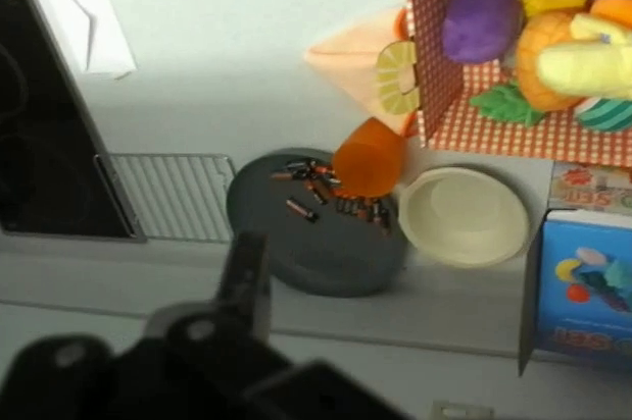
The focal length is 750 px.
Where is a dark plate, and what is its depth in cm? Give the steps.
Location: (320, 251)
Opposite edges: (239, 170), (392, 281)
Size in pixels = √((392 − 239)² + (281 − 170)²) = 189 px
Actual size ≈ 25.7 cm
Distance = focal length × actual size / size in pixels = 750 × 25.7 / 189 = 102.0 cm
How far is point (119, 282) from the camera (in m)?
1.223
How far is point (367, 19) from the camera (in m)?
0.827
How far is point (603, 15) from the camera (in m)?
0.640
